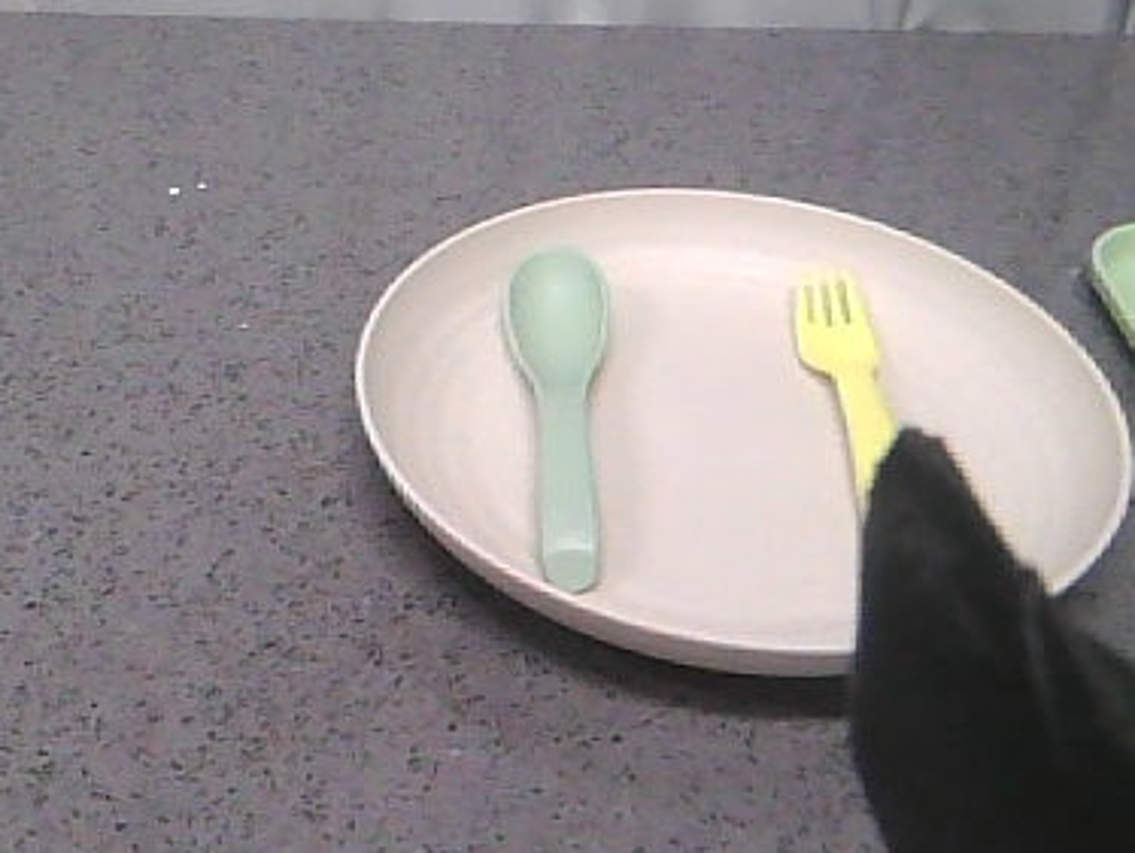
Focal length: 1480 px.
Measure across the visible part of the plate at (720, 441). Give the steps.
True size ≈ 21.6 cm
Opposite edges: (356, 356), (1124, 509)
Size in the image = √((1124 − 356)² + (509 − 356)²) = 783 px
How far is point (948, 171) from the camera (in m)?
0.622
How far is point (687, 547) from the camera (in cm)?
42.7
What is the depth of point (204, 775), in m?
0.360
